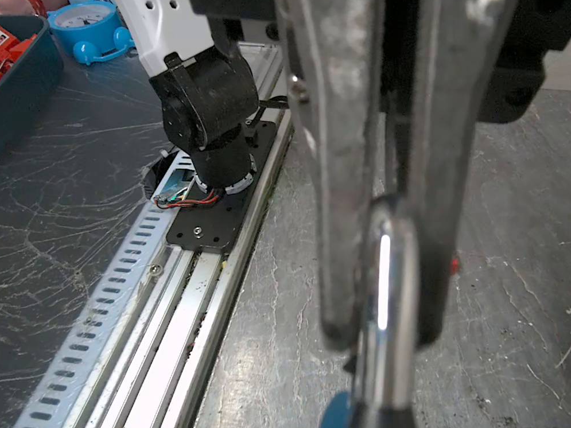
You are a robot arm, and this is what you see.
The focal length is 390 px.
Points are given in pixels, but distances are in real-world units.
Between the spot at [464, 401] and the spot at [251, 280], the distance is 0.22m.
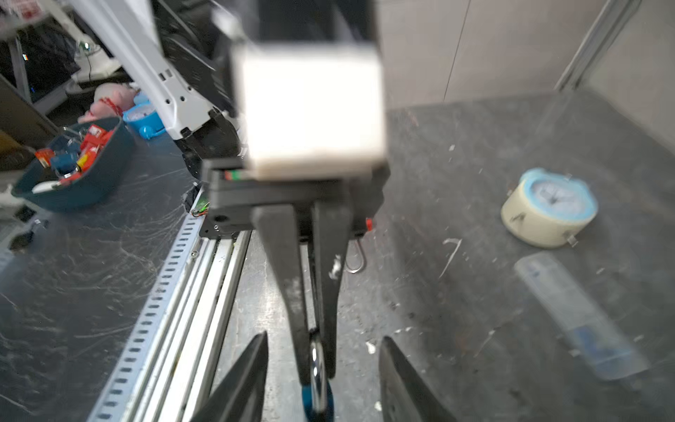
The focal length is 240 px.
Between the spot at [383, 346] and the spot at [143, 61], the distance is 0.38m.
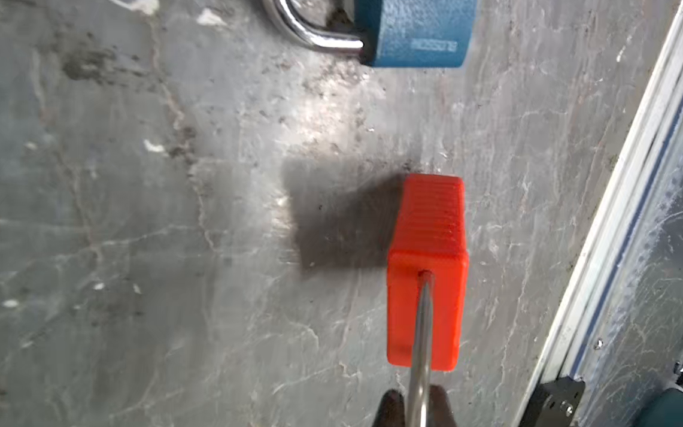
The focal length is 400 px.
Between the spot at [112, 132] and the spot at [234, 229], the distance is 0.04m.
